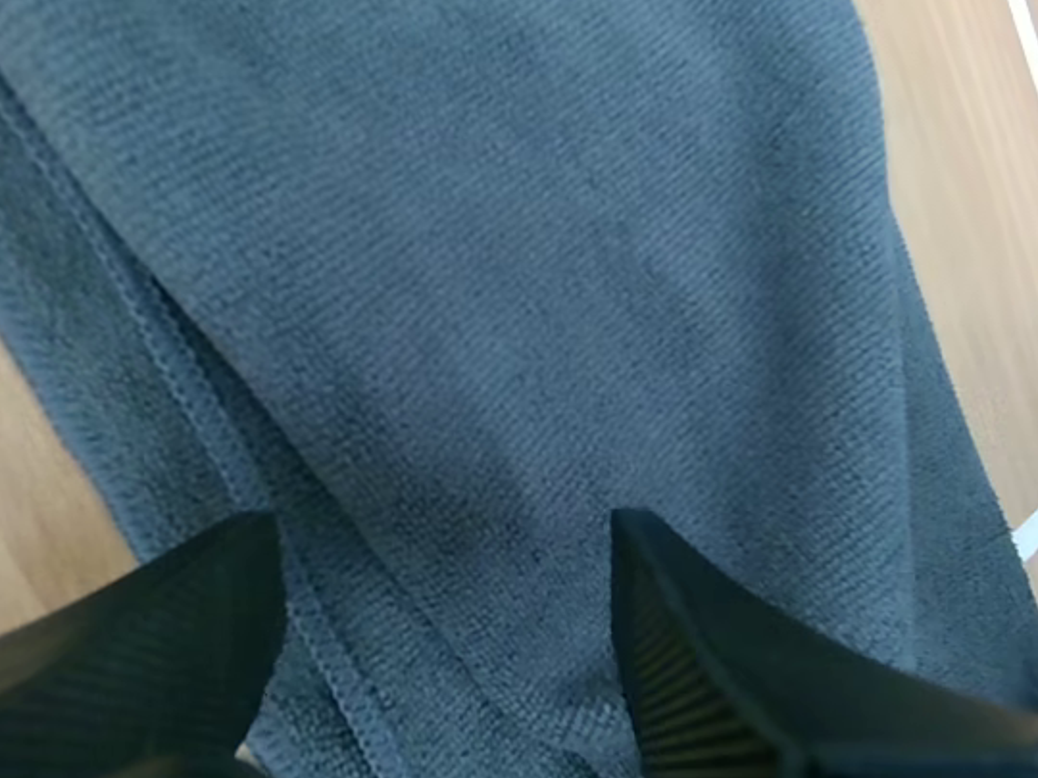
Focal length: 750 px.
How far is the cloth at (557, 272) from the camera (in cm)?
15.2
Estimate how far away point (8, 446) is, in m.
0.117
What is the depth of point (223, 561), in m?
0.101
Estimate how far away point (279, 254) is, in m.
0.121
